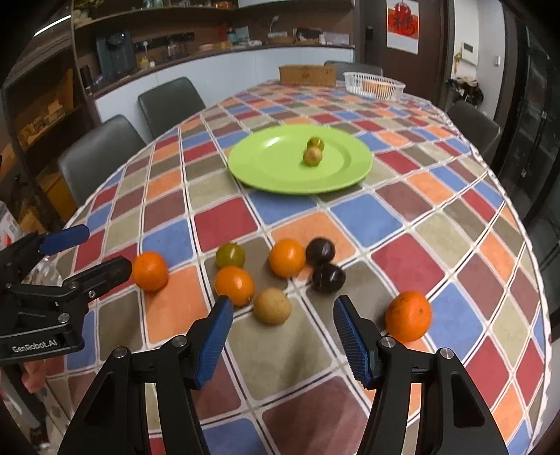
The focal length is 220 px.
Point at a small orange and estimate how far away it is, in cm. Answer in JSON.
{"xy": [232, 281], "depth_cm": 16.6}
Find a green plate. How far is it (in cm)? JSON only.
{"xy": [267, 161], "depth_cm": 31.6}
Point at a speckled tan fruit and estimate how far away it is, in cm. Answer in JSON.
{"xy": [271, 307], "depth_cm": 15.5}
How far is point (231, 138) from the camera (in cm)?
40.6
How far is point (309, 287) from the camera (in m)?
0.186
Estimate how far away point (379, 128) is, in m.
0.417
